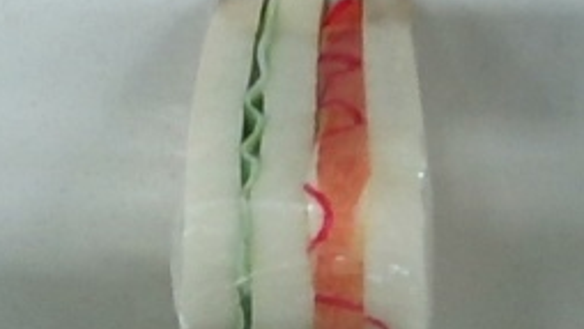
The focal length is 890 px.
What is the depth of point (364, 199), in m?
0.16
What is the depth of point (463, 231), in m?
0.23
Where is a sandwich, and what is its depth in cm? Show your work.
Position in the image: (313, 314)
Edges: (175, 307), (431, 307)
Size in the image = 431 − 175 = 256 px
Actual size ≈ 4.7 cm
Distance from the camera = focal length × actual size ÷ size in the image = 890 × 4.7 ÷ 256 = 16.3 cm
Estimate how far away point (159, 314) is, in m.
0.24
